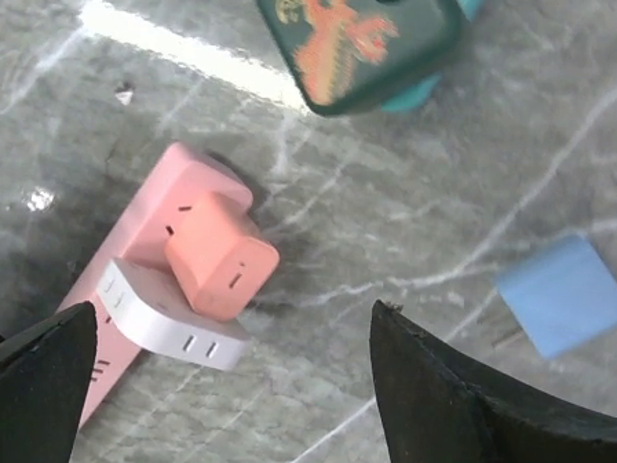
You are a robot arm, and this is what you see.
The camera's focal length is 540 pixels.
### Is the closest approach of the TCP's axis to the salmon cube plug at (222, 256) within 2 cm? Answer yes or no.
no

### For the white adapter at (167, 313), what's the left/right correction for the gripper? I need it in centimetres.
left 2.7 cm

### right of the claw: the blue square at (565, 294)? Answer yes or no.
yes

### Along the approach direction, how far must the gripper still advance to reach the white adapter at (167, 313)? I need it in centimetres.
3.6 cm

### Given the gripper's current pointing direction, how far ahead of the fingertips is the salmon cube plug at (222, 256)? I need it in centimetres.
6.3 cm

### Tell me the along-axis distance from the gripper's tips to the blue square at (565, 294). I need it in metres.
0.055 m

